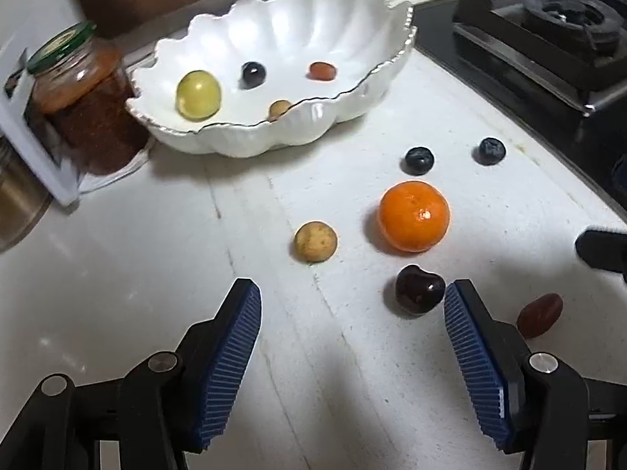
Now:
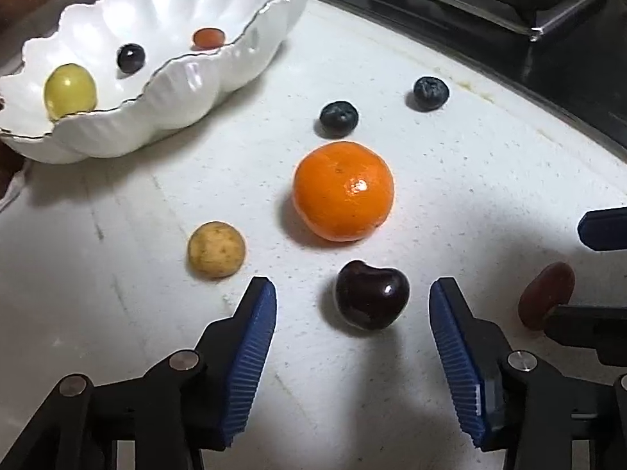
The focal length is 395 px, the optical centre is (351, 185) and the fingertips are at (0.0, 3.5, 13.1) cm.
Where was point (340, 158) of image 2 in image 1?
[415, 193]
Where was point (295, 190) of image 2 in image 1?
[379, 210]
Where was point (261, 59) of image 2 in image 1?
[367, 103]
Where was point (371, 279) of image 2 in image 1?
[421, 279]
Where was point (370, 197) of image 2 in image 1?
[431, 224]
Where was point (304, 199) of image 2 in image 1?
[385, 217]
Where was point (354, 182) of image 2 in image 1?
[422, 212]
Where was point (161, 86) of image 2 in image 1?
[293, 117]
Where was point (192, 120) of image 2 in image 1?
[307, 142]
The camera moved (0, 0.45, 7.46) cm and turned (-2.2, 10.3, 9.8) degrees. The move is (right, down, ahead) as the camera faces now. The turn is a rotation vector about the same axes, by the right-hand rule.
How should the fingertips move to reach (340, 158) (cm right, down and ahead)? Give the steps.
Match in image 1: (415, 193)
Lens distortion: small
With the camera's turn undone = (415, 193) rotated by (2.2, -10.3, -9.8) degrees = (343, 173)
Shift in y = 173 − 158 = 15 px
Pixels from centre = 173 − 185 = -12 px
Depth = (focal length × move down − pixels from centre × move ahead) ÷ shift = (395 × 0.45 − (-12) × 7.46) ÷ 15 = (177.75 − (-89.52)) ÷ 15 = 267.27 ÷ 15 = 17.8 cm
Right of the camera = (x − centre x) × depth ÷ focal length = (340 − 351) × 17.8 ÷ 395 = -0.5 cm
Down from the camera = (y − centre y) × depth ÷ focal length = (158 − 185) × 17.8 ÷ 395 = -1.2 cm
From the fingertips = (right, down, depth) − fingertips = (-0.5, -1.2, 17.8) − (0.0, 3.5, 13.1) = (-0.5, -4.7, 4.7) cm
Between the fingers? no
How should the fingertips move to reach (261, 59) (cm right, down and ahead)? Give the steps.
Match in image 1: (367, 103)
Lens distortion: too large to triangulate
Depth by eye ≈ 23.3 cm
Right of the camera ≈ -5.6 cm
Down from the camera ≈ -7.8 cm
From the fingertips = (right, down, depth) − fingertips = (-5.6, -7.8, 23.3) − (0.0, 3.5, 13.1) = (-5.6, -11.3, 10.2) cm
Between the fingers? no
